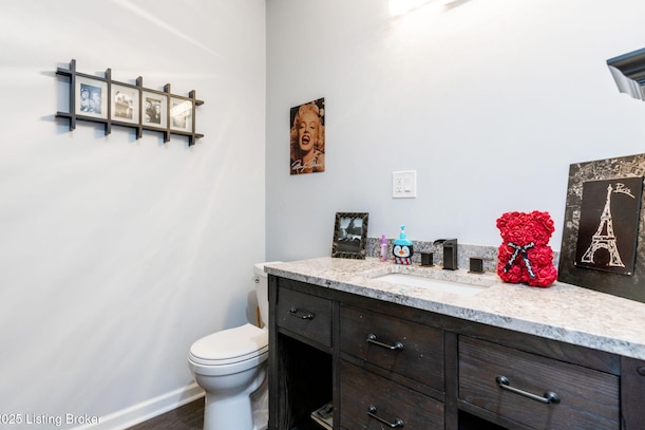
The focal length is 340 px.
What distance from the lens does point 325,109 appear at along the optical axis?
198 cm

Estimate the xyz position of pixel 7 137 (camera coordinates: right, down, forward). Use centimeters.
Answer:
(-135, -33, 145)

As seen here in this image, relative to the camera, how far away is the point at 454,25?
1.47m

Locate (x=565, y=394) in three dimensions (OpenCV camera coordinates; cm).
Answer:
(51, 37, 71)

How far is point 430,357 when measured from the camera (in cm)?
93

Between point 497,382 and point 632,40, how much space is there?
45.3 inches

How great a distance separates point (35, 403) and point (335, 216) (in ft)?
5.46

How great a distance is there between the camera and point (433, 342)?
3.04 feet

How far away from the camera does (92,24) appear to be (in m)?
1.67

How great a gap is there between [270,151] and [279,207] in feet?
1.31

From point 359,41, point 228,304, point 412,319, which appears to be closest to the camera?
point 412,319

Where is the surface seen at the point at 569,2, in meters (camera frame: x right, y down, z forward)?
(0.87, -0.74, 1.19)

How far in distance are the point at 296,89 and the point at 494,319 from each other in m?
1.83

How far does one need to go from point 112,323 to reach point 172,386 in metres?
0.52

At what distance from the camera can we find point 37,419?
1.53 metres

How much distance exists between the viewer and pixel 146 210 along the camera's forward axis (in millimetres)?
1855

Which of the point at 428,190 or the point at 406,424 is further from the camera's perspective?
the point at 428,190

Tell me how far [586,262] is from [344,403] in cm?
89

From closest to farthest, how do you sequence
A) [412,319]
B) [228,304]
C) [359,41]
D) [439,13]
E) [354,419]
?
[412,319]
[354,419]
[439,13]
[359,41]
[228,304]

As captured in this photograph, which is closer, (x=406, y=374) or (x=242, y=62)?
(x=406, y=374)

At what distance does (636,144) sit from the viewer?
1076 mm

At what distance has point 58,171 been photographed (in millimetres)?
1574
